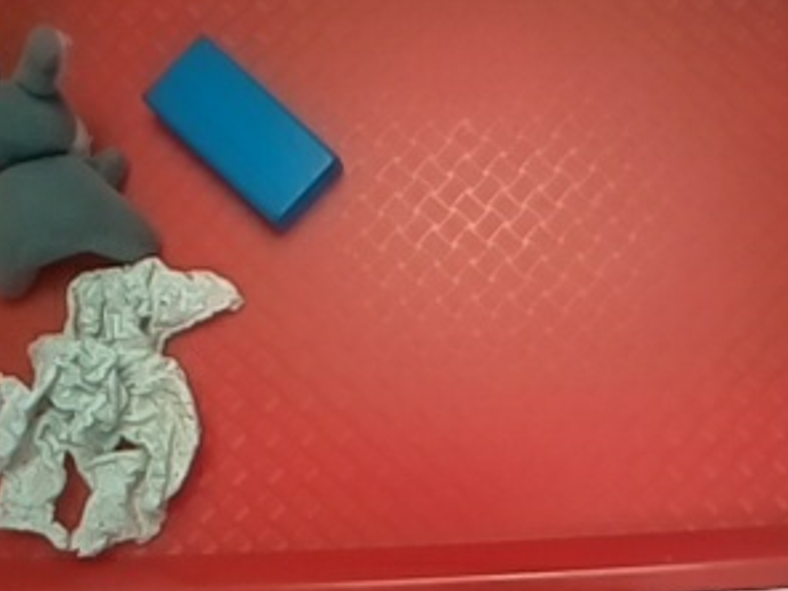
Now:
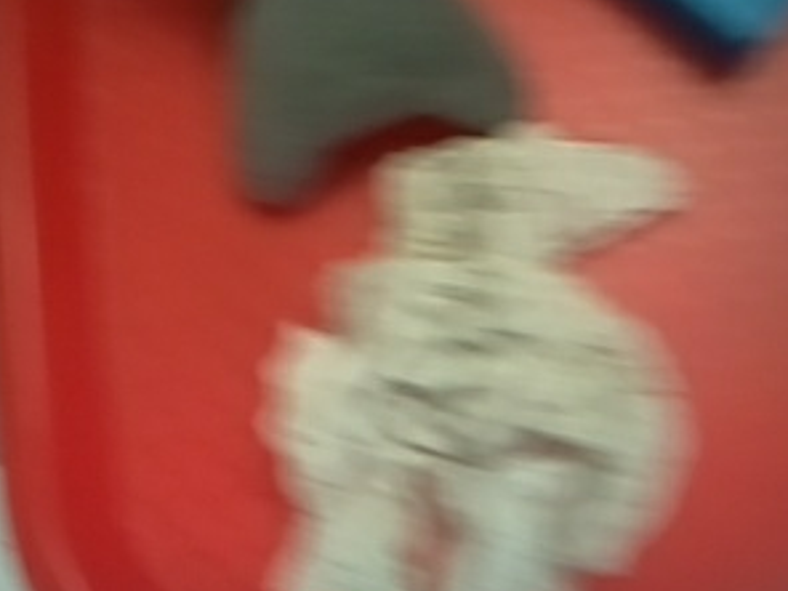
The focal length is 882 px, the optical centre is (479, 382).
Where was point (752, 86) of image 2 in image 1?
[289, 239]
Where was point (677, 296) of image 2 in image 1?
[234, 362]
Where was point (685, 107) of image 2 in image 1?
[247, 250]
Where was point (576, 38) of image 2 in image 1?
[188, 206]
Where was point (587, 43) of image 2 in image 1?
[194, 209]
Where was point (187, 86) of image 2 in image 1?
out of view
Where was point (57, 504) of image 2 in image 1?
out of view
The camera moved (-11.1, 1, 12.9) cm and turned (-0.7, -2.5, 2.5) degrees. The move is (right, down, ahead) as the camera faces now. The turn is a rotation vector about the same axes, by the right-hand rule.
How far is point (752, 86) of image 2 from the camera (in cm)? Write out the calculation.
Same point in image 1: (289, 239)
Lens distortion: small
With the camera's turn undone = (289, 239) rotated by (0.7, 2.5, -2.5) degrees = (322, 237)
Disparity in x = 322 - 752 = -430 px
Pixels from centre = 322 - 479 = -157 px
Depth = (focal length × move right - pixels from centre × move ahead) / disparity = (882 × (-11.1) - (-157) × 12.9) / (-430) = (-9790.2 - (-2025.3)) / (-430) = -7764.9 / (-430) = 18.1 cm
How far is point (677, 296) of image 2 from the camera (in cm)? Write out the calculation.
Same point in image 1: (234, 362)
Lens distortion: small
With the camera's turn undone = (234, 362) rotated by (0.7, 2.5, -2.5) degrees = (274, 361)
Disparity in x = 274 - 677 = -403 px
Pixels from centre = 274 - 479 = -205 px
Depth = (focal length × move right - pixels from centre × move ahead) / disparity = (882 × (-11.1) - (-205) × 12.9) / (-403) = (-9790.2 - (-2644.5)) / (-403) = -7145.7 / (-403) = 17.7 cm
